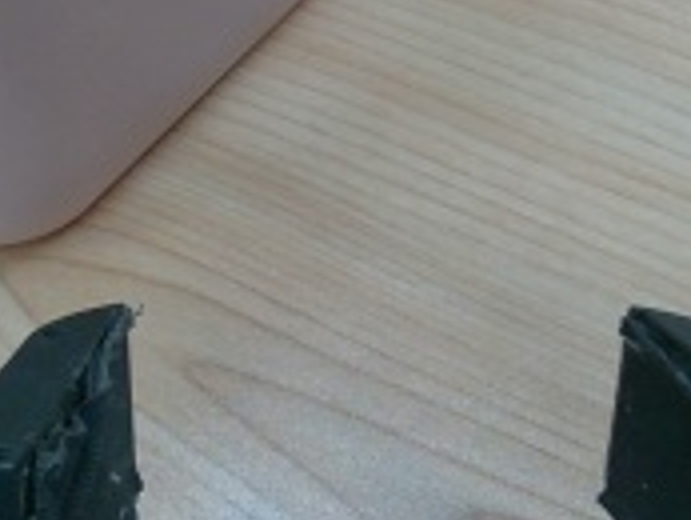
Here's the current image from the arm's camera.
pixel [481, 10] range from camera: 19.8 cm
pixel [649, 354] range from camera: 9.2 cm
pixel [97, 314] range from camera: 9.3 cm
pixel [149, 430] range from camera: 13.3 cm
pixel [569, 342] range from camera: 14.7 cm
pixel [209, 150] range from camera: 16.8 cm
